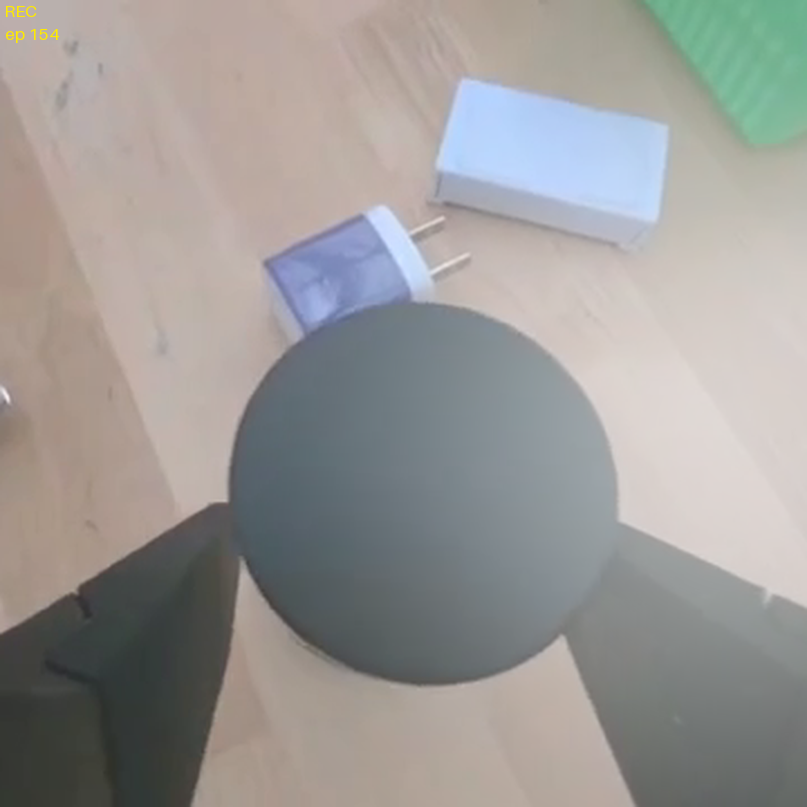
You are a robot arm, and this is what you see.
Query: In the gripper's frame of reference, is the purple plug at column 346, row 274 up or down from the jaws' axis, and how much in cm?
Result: up 2.4 cm
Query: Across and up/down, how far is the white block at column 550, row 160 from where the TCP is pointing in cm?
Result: right 5.2 cm, up 4.9 cm
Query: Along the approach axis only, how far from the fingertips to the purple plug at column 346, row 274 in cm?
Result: 7.8 cm
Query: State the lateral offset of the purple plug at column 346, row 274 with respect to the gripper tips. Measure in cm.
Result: left 0.5 cm
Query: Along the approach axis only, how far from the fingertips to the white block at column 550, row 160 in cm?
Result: 11.6 cm
